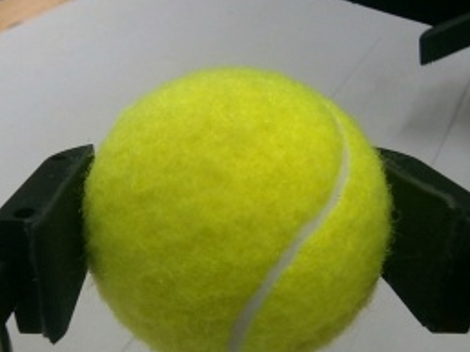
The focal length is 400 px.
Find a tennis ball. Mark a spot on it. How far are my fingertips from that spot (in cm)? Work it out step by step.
Where the fingertips would meet: pixel (219, 190), depth ≈ 10.8 cm
Tennis ball: pixel (237, 199), depth ≈ 7.0 cm
Forward = object depth − fingertip depth = 7.0 − 10.8 = -3.8 cm
Right of the fingertips ≈ 0.2 cm
Down from the fingertips ≈ 0.3 cm
Total distance = √(forward² + right² + down²) = √((-3.8)² + 0.2² + 0.3²) = 3.8 cm
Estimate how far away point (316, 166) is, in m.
0.073
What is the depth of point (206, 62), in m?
0.359
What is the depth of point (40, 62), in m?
0.345
